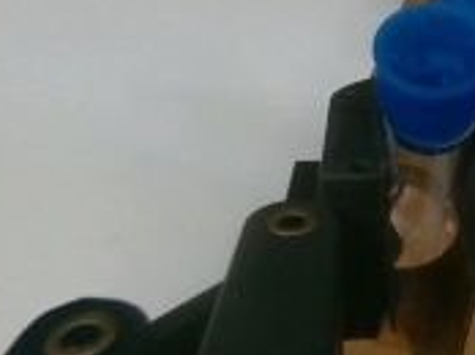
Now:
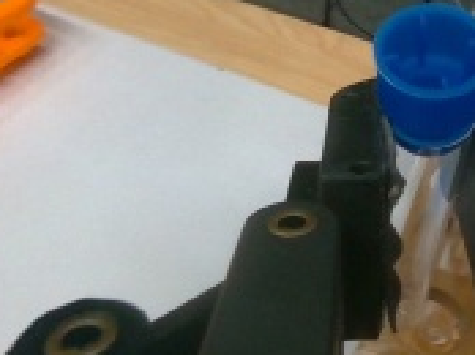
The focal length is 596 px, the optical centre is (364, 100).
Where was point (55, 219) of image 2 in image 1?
out of view
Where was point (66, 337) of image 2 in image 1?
on the gripper
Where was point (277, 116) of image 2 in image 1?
out of view
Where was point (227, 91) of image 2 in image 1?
out of view
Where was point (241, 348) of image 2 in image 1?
on the gripper
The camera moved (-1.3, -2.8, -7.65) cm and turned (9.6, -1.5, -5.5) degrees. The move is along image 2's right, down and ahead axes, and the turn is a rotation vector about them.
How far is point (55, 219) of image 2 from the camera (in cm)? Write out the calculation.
In image 1: out of view, so can't triangulate
Depth by eye ≈ 31.3 cm
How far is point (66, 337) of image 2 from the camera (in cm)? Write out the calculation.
In image 1: it moves with the camera, so can't triangulate
Depth by eye ≈ 5.5 cm
